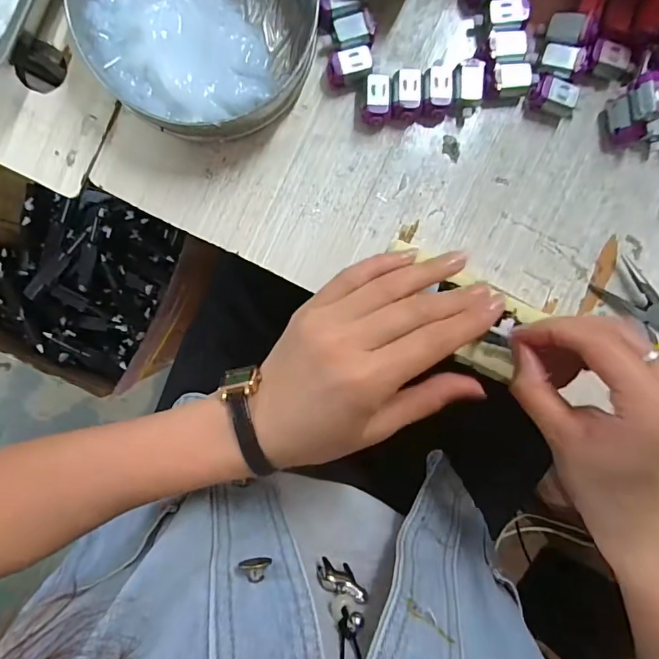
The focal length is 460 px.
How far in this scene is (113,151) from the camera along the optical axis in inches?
11.82

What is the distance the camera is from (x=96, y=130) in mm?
300

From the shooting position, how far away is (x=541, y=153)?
0.309 m

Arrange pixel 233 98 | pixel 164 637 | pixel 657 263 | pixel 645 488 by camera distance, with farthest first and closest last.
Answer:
pixel 657 263 > pixel 233 98 > pixel 645 488 > pixel 164 637

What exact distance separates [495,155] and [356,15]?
12.7 centimetres

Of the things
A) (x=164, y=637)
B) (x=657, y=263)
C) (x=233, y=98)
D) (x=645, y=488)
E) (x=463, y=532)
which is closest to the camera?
(x=164, y=637)

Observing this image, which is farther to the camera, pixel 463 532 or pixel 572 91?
pixel 463 532

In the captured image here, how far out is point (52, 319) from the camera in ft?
2.127

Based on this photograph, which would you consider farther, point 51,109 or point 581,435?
point 51,109

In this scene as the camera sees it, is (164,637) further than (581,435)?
No

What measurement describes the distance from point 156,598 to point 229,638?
41mm

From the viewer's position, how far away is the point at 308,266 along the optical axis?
0.308m

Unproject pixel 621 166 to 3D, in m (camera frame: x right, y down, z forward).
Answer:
(0.201, -0.112, 0.315)

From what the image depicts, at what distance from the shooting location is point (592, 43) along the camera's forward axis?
0.288 m

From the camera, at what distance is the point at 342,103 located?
30.3 centimetres

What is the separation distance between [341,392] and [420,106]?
7.79 inches

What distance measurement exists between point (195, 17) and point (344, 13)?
0.301ft

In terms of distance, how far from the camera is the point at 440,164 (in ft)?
1.009

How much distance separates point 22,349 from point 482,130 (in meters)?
0.632

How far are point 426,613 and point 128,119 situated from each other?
338 mm

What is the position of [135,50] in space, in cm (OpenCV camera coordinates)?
(-11.8, -17.0, 27.9)

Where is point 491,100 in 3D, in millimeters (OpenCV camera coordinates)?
(106, -150, 300)

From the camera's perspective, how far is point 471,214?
31.0cm
